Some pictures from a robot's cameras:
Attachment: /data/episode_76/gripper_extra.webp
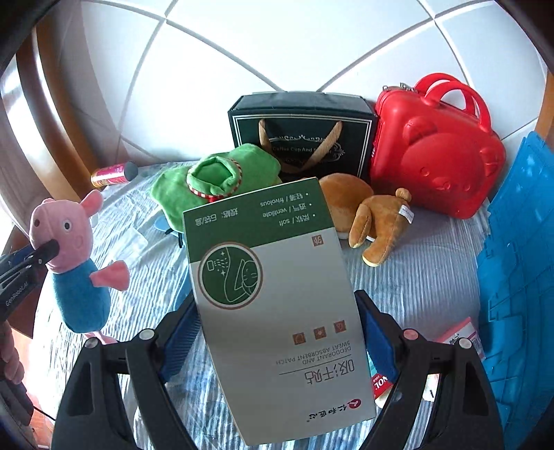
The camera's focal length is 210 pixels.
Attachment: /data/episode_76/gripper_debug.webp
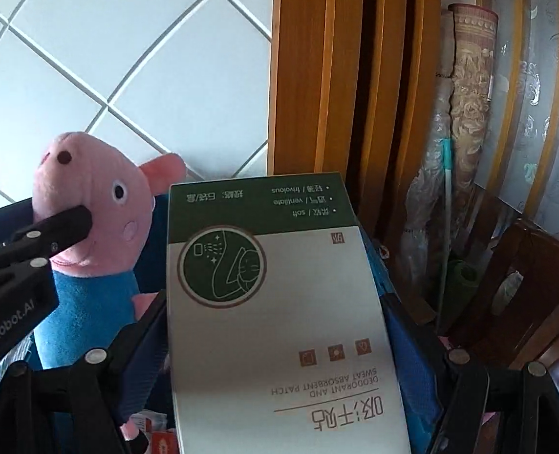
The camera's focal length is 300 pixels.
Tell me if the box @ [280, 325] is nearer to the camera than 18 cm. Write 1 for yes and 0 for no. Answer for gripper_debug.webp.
1
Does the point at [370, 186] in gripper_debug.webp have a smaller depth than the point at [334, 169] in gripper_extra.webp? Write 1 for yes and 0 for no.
0
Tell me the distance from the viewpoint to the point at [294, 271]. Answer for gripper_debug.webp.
10.1 cm.
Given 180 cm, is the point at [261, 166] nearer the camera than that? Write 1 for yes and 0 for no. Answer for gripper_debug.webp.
1
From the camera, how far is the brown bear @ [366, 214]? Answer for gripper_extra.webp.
28.0 cm.
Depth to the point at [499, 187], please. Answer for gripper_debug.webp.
101.9 cm.
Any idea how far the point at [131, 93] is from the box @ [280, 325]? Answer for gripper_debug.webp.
76.2 cm.
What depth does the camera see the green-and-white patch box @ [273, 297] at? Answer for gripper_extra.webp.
8.7 cm.
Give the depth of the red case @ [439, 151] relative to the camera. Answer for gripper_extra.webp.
26.4 cm.
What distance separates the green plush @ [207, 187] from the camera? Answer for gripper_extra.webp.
30.5 cm.
